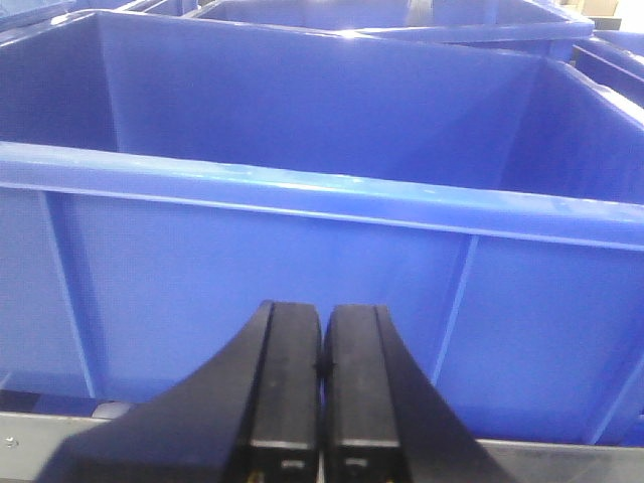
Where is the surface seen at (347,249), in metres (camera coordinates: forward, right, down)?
(0.242, 0.018, 0.014)

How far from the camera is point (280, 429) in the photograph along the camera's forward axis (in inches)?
2.96

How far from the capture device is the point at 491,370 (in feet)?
0.92

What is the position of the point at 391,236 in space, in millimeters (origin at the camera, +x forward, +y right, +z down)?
(236, 39, 8)

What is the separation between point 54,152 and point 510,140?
1.523 ft

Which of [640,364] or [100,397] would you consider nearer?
[640,364]

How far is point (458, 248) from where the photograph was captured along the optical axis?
0.781 ft

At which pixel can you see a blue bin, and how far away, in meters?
(301, 272), 0.252 meters

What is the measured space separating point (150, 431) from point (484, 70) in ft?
1.73

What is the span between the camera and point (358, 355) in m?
0.09

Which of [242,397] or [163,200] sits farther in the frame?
[163,200]

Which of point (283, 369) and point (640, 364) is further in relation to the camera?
point (640, 364)

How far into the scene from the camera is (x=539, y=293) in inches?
9.82

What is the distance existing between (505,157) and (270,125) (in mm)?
263

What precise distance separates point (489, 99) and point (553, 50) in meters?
0.09

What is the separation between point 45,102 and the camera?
445 millimetres

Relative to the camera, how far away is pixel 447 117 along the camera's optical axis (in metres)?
0.54

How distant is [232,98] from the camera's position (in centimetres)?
53.6
